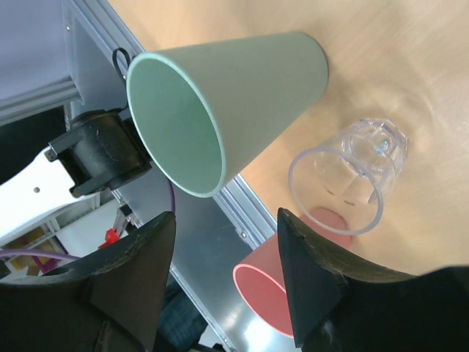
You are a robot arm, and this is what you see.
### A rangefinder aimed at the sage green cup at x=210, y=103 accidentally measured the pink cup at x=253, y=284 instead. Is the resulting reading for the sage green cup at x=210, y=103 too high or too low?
too high

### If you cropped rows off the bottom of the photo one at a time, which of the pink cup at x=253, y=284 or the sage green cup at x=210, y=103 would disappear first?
the pink cup

